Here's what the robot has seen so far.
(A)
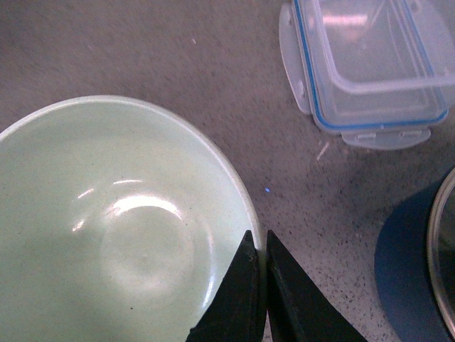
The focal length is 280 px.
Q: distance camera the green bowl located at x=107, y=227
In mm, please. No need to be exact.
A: 153 mm
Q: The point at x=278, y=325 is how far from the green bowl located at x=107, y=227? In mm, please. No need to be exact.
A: 111 mm
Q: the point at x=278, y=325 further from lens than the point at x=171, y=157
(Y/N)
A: N
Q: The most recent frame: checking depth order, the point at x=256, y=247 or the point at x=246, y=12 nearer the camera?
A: The point at x=256, y=247
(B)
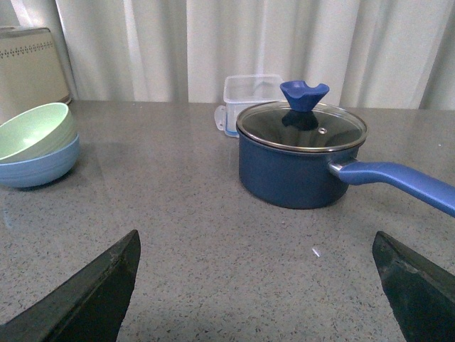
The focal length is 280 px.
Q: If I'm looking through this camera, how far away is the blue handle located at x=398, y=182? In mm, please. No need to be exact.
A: 252 mm
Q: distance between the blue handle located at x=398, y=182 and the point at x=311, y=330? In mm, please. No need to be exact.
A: 148 mm
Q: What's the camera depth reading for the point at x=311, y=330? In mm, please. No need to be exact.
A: 227 mm
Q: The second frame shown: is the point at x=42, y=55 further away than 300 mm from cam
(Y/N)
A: Y
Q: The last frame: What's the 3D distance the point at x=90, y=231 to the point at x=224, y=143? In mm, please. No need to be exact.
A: 284 mm
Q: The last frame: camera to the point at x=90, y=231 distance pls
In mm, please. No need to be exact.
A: 329 mm
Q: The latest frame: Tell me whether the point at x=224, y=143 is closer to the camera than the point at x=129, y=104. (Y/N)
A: Y
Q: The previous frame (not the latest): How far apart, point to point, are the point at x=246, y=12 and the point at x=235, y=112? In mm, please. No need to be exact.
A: 136 mm
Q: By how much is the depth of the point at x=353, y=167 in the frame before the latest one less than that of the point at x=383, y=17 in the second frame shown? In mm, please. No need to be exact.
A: 367 mm
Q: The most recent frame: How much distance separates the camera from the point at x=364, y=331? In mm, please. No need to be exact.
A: 226 mm
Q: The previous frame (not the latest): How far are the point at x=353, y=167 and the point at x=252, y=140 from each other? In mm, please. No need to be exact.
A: 99 mm
